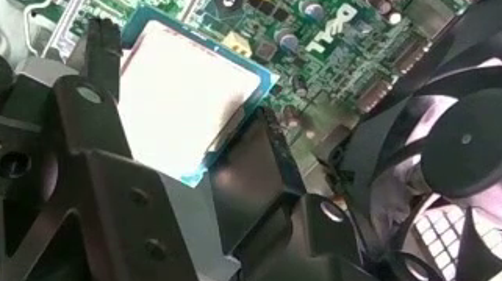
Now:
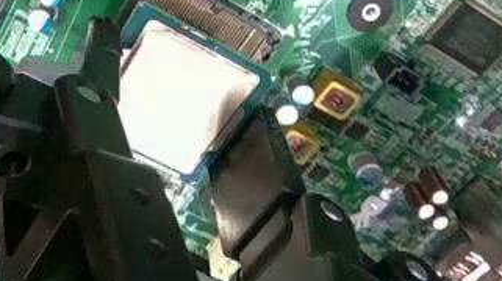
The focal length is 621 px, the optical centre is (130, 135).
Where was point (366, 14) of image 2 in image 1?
out of view
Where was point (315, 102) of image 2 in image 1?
out of view
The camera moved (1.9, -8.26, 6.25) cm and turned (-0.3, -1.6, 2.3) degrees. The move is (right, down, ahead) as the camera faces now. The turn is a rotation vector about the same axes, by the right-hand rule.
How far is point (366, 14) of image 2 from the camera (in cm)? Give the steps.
Match in image 1: out of view, so can't triangulate
Depth ~ 16.8 cm
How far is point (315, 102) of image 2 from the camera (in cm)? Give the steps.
Match in image 1: out of view, so can't triangulate
Depth ~ 17.4 cm
